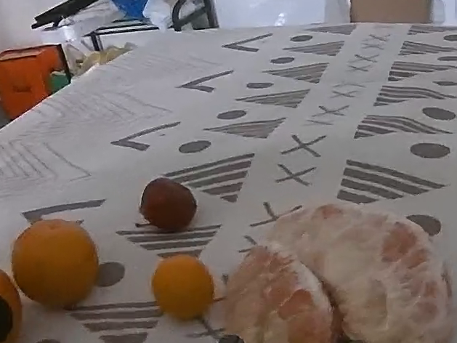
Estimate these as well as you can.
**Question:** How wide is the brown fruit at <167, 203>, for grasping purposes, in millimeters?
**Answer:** Approx. 26 mm

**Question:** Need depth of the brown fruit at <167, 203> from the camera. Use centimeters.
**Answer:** Approx. 24.0 cm

